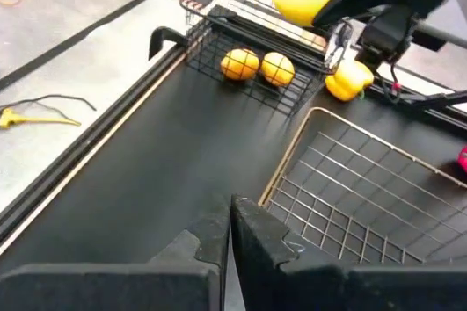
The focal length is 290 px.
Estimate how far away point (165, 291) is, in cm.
3.5
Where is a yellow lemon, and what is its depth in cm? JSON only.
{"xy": [278, 70], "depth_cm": 54.7}
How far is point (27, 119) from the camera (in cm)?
138.2
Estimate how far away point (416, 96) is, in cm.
62.2
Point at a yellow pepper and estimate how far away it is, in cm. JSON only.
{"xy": [351, 79], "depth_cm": 57.0}
